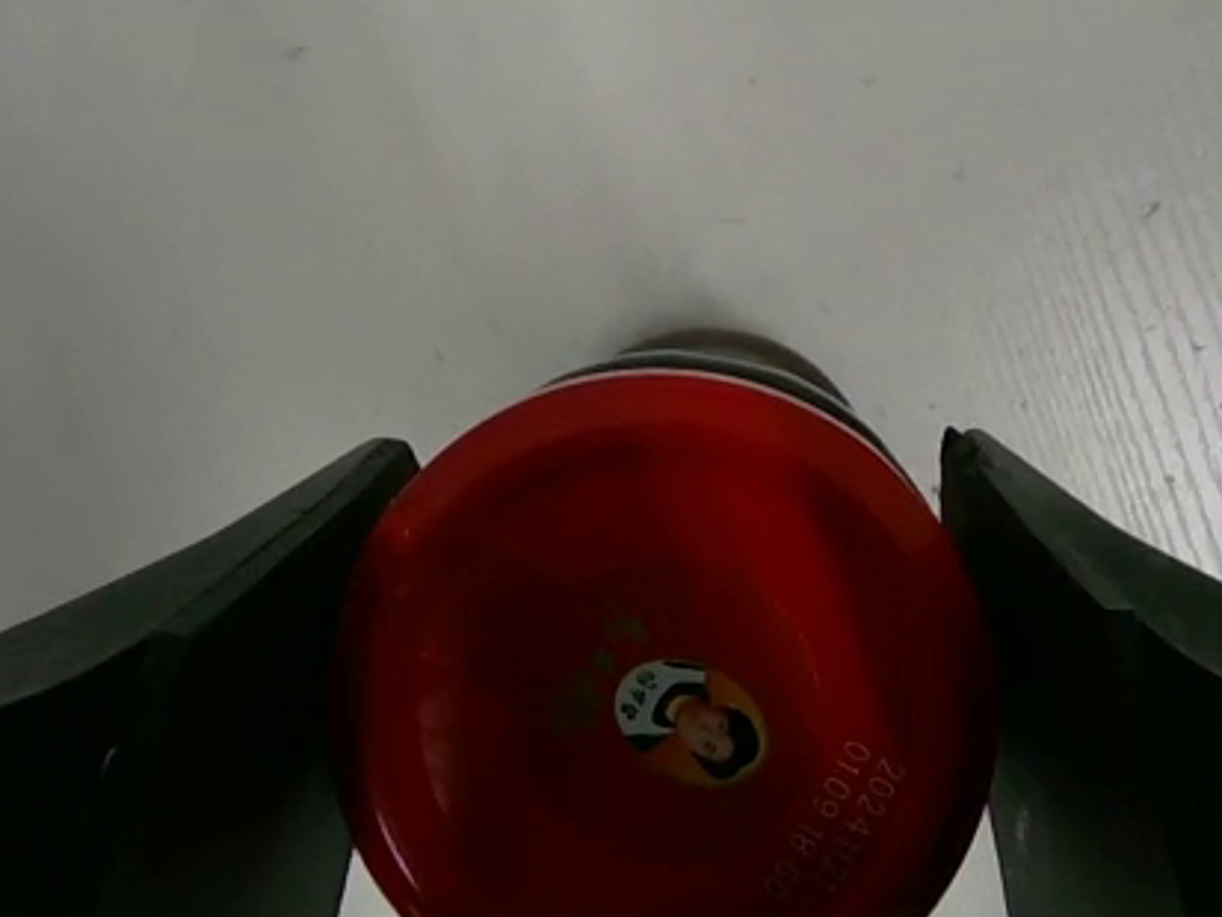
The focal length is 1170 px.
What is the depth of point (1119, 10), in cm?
24.0
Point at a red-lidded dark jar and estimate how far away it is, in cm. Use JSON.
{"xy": [667, 664], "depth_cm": 10.7}
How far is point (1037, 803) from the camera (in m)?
0.110
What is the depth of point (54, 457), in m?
0.249
